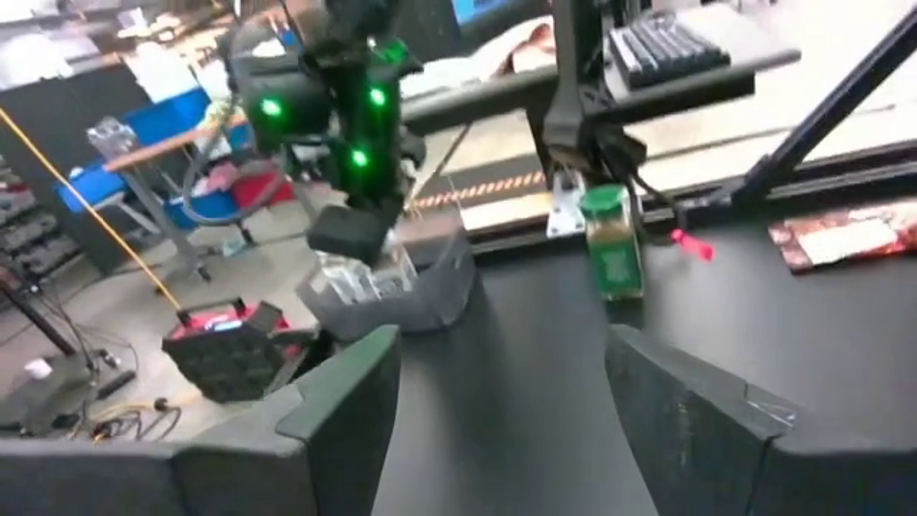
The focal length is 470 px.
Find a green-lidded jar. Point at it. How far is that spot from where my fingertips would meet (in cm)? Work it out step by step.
Where the fingertips would meet: pixel (505, 343), depth: about 11.0 cm
Green-lidded jar: pixel (606, 209), depth: about 41.3 cm
Forward = object depth - fingertip depth = 41.3 - 11.0 = 30.3 cm
Right of the fingertips: about 11.8 cm
Down from the fingertips: about -6.6 cm
Distance = sqrt(forward^2 + right^2 + down^2) = sqrt(30.3^2 + 11.8^2 + (-6.6)^2) = 33.2 cm
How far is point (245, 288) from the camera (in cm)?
313.2
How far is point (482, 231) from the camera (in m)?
0.654
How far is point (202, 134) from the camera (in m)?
2.695
